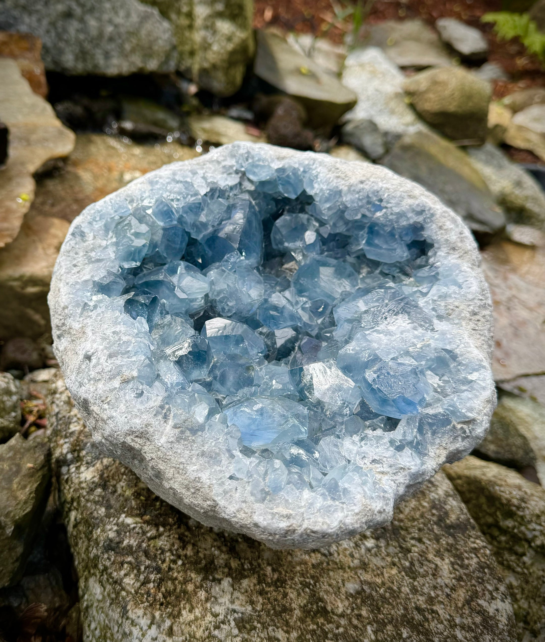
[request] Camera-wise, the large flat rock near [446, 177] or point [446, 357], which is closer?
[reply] Point [446, 357].
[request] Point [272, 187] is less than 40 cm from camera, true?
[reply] Yes.
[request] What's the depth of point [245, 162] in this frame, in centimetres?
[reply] About 23.9 cm.
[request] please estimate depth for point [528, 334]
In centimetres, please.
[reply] About 42.0 cm.
